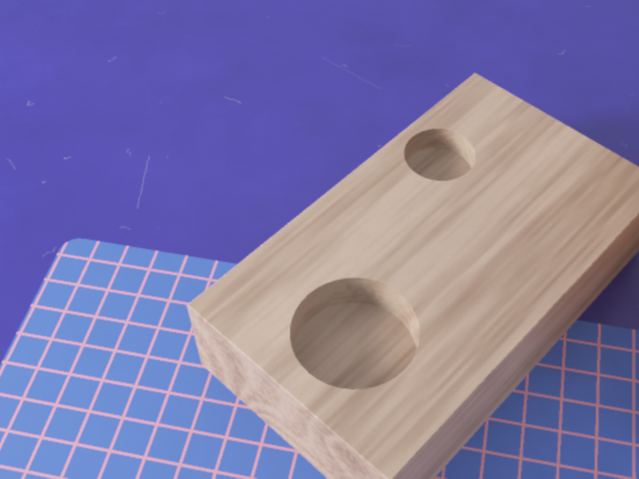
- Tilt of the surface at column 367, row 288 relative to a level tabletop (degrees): 90
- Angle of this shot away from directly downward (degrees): 38
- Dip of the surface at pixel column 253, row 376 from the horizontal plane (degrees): 90
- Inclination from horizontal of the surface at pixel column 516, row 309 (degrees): 0
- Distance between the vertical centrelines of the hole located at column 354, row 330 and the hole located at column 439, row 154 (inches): 4
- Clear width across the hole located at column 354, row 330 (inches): 2
